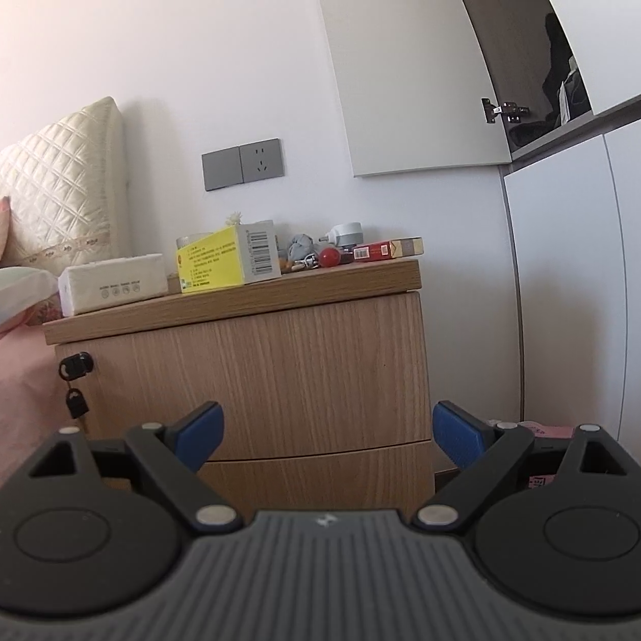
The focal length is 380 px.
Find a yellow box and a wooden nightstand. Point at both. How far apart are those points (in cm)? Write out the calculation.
Yellow box: pixel (238, 254), depth ≈ 31.1 cm
Wooden nightstand: pixel (311, 362), depth ≈ 33.3 cm
Offset in the image plane ≈ 11.1 cm
Depth offset = 33.3 - 31.1 = 2.2 cm
Total distance = sqrt(offset in the image plane^2 + depth offset^2) = sqrt(11.1^2 + 2.2^2) = 11.3 cm
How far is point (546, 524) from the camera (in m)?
0.048
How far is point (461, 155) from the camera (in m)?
0.711
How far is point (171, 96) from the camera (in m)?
0.718
